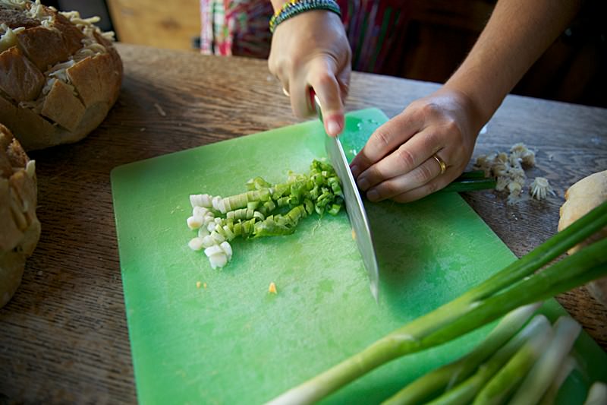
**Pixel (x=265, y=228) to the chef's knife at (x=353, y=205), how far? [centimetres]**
About 7.8 cm apart.

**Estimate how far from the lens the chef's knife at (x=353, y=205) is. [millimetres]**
Roughly 435 mm from the viewpoint.

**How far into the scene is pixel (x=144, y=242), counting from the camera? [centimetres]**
Close to 44.1 cm.

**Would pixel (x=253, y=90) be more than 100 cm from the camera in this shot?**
No

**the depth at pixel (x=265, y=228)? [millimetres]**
442 mm, roughly.

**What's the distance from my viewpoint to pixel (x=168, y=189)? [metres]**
The depth is 0.484 m.

